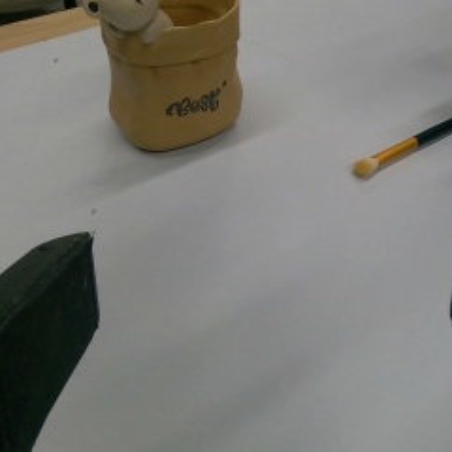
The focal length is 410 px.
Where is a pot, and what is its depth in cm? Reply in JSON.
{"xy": [174, 80], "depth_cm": 22.3}
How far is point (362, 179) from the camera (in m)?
0.247
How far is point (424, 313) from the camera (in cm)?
19.3
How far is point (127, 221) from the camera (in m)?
0.229
